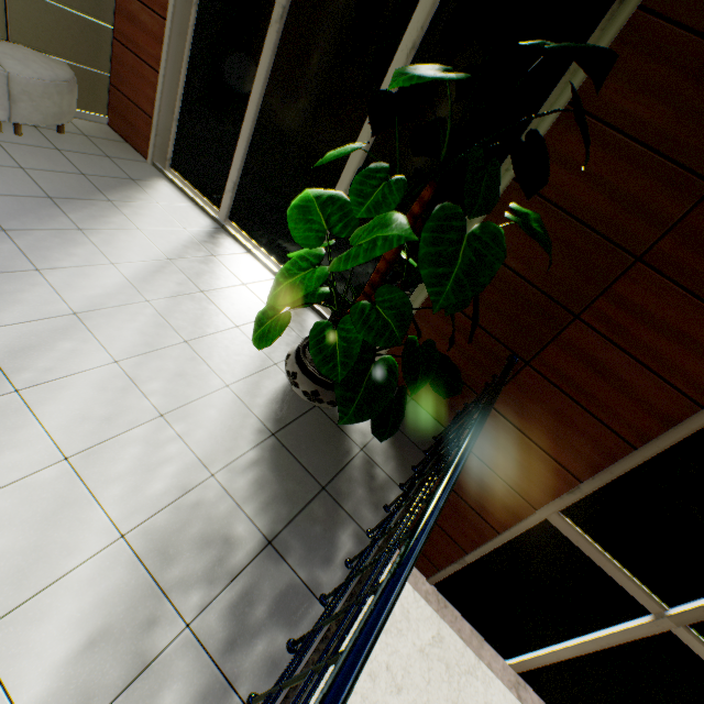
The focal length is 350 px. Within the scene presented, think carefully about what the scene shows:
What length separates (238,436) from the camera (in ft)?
7.59

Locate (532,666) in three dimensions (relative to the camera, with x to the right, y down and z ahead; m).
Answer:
(1.97, 3.43, 3.84)

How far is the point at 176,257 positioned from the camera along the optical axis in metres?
3.39

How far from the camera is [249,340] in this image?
3031 millimetres

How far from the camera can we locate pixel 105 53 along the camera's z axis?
4328 millimetres

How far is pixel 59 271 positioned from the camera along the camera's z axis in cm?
261

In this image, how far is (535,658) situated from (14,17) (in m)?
8.67

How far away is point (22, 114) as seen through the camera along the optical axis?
351cm

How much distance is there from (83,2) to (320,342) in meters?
5.12

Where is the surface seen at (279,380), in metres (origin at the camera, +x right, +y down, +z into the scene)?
(-0.59, 0.23, 2.86)

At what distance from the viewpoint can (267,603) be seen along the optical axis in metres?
1.72

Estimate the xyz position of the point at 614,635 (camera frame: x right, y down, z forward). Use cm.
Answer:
(243, 262, 325)

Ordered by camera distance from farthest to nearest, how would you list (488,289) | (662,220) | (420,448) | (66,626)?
(420,448)
(488,289)
(662,220)
(66,626)

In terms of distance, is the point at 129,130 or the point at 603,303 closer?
the point at 603,303

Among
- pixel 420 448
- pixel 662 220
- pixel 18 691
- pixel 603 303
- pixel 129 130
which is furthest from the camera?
pixel 129 130

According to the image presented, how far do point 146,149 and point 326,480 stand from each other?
15.7 feet

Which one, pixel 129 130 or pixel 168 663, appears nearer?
pixel 168 663

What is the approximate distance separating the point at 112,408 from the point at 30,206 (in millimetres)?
2228

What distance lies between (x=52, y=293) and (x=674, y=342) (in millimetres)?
4234

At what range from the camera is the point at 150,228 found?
3.54 metres

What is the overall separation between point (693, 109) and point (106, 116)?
6217 mm

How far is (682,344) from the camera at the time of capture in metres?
2.32

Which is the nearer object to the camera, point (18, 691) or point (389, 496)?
point (18, 691)
